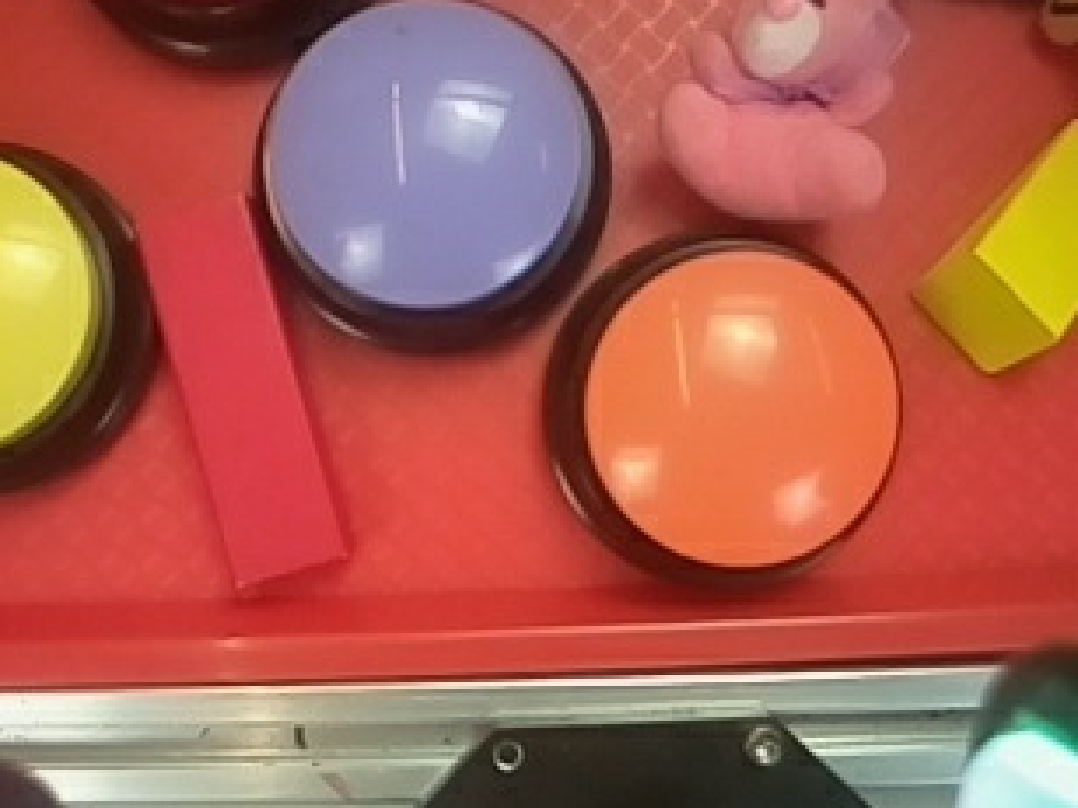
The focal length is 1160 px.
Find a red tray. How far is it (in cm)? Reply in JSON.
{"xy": [533, 606], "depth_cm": 28.8}
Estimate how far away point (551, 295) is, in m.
0.288
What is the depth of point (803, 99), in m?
0.270
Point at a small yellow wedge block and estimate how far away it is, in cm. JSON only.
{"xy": [1041, 250], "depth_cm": 27.7}
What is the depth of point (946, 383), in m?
0.295
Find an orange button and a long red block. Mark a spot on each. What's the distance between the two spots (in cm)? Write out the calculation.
Orange button: at (729, 397), depth ≈ 26.2 cm
Long red block: at (253, 397), depth ≈ 28.5 cm
Gap in the image plane ≈ 11.4 cm
Depth gap = 28.5 - 26.2 = 2.3 cm
Straight-line distance = sqrt(gap in the image plane^2 + depth gap^2) = sqrt(11.4^2 + 2.3^2) = 11.6 cm
